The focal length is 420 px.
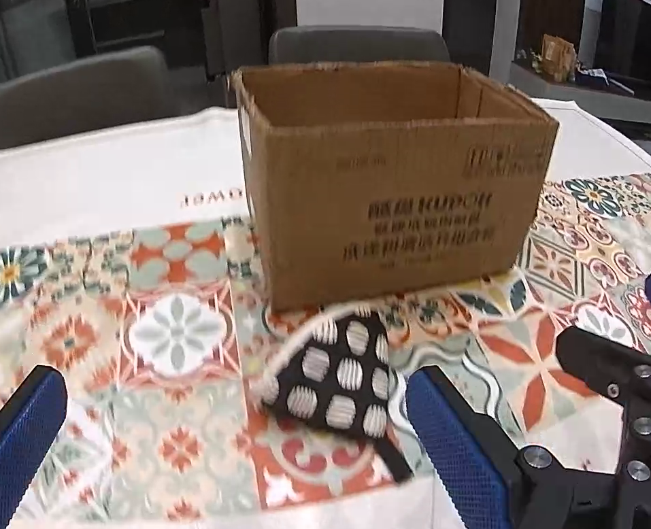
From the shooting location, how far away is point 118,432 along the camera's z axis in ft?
0.79

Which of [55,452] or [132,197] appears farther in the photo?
[132,197]

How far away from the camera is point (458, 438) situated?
0.283ft

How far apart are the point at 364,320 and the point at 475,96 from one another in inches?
10.06

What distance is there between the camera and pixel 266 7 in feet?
4.30

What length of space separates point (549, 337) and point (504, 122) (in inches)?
7.19

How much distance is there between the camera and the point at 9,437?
2.52 inches

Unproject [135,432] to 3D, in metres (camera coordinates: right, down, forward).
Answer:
(-0.121, 0.114, 0.242)

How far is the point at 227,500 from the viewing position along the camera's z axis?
0.22 meters

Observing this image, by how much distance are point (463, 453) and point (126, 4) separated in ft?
11.35

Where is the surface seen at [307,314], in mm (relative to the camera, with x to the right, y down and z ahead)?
(-14, 39, 330)

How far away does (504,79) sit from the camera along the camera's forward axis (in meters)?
2.57

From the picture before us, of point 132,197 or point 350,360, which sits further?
point 132,197

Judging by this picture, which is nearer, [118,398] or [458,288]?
[118,398]

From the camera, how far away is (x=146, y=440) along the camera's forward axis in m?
0.24

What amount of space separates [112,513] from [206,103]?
8.633ft

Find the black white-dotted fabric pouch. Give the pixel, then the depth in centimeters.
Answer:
[335, 382], 24.9 centimeters

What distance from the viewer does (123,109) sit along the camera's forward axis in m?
0.61
